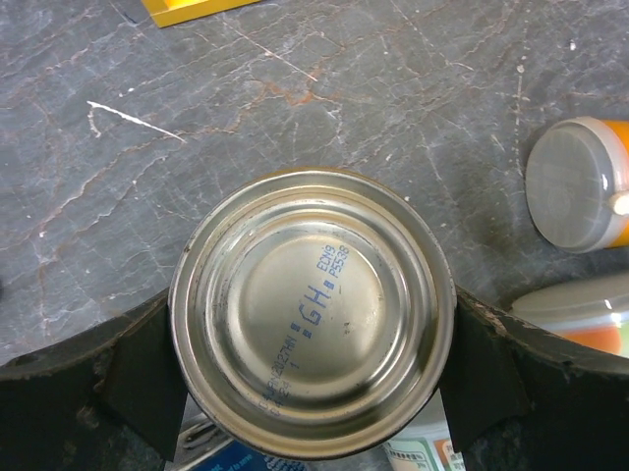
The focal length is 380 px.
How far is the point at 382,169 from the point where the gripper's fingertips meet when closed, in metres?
0.106

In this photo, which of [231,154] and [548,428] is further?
[231,154]

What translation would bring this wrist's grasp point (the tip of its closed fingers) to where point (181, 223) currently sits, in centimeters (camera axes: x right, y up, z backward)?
(-8.0, 2.6, -7.8)

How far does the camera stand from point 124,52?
0.798ft

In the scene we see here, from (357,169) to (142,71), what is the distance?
150 mm

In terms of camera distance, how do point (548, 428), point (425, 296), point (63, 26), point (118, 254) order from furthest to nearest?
point (63, 26) > point (118, 254) > point (425, 296) > point (548, 428)

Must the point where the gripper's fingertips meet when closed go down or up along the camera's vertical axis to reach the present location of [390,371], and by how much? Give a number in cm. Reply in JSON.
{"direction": "down", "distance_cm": 1.9}

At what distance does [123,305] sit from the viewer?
22.1 centimetres

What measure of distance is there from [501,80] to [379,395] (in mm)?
213

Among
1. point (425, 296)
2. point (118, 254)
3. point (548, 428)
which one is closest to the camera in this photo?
point (548, 428)

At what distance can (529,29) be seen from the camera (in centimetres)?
23.9

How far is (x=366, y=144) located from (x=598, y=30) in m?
0.164

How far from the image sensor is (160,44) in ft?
0.799

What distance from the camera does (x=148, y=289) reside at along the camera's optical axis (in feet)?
0.728

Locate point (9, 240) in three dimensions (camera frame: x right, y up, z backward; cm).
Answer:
(-18.7, -0.4, -22.8)

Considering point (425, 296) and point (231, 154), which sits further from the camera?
point (231, 154)

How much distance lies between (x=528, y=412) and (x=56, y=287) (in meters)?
0.247

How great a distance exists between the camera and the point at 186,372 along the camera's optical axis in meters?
0.104

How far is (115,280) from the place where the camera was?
8.79 inches

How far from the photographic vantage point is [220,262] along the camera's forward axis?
0.110 m

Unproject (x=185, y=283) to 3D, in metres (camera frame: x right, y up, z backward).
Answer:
(-0.038, -0.014, -0.108)

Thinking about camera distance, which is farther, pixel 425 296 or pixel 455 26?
pixel 455 26

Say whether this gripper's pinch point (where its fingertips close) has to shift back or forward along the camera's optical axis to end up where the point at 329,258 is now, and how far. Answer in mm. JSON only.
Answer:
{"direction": "back", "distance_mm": 37}

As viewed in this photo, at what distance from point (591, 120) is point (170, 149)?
0.734 ft

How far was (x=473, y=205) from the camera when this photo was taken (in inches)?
8.83

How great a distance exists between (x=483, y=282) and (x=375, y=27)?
0.170 m

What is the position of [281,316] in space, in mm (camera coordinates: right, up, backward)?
(-11, -23, -110)
